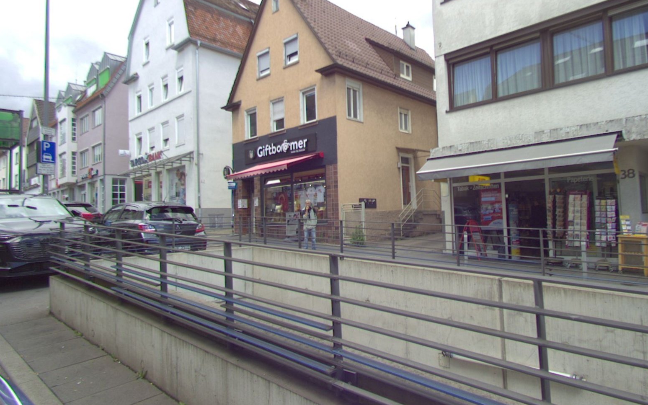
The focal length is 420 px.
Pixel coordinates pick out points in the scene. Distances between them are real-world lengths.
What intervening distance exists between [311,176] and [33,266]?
13.3 meters

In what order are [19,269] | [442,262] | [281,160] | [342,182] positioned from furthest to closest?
1. [281,160]
2. [342,182]
3. [442,262]
4. [19,269]

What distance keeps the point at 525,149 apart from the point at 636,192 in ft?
8.57

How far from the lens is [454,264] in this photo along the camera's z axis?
34.6 ft

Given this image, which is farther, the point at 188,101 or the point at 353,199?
the point at 188,101

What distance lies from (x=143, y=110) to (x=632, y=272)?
28.7 m

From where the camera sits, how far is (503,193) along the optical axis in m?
11.5

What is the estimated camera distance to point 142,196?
2916 centimetres

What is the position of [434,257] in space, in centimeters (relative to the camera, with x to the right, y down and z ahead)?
(325, 158, 1217)

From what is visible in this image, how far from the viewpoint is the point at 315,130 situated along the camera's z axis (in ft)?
55.6

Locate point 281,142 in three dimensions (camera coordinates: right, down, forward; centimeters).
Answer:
(-183, -256, 1836)

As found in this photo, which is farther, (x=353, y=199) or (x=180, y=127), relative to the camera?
(x=180, y=127)

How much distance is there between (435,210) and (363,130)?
620cm

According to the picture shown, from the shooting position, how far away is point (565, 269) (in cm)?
982

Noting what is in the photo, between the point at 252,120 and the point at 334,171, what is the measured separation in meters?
7.78

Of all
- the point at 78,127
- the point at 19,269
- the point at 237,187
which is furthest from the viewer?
the point at 78,127

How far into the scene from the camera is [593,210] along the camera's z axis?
9938mm

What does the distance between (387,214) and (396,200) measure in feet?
3.00

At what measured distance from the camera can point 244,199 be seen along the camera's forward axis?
818 inches

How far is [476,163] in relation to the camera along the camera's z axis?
10.4 m

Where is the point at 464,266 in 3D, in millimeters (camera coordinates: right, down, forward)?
(3489, 1539, 10180)

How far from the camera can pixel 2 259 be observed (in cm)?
691

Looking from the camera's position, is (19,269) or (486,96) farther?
(486,96)
